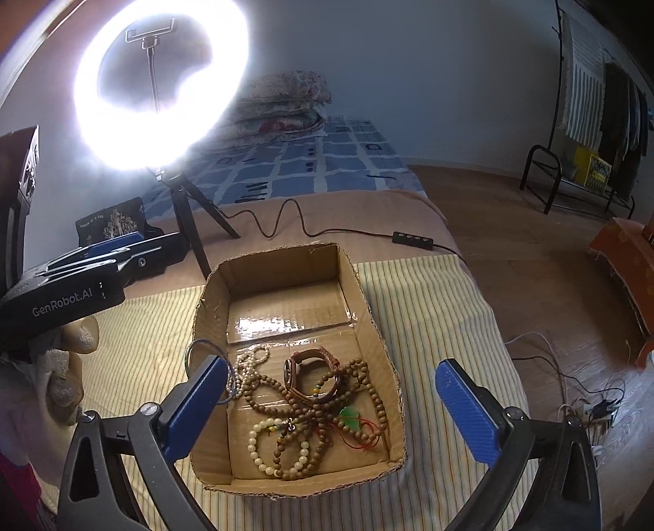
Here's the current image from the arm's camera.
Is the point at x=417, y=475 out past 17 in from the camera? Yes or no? No
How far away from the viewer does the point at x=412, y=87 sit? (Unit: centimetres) Roughly 113.1 cm
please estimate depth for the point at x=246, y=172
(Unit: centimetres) Roughly 73.1 cm
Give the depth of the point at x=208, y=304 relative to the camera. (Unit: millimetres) Roughly 273 mm
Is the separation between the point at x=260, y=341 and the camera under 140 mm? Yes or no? No
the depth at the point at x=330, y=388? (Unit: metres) Roughly 0.227 m
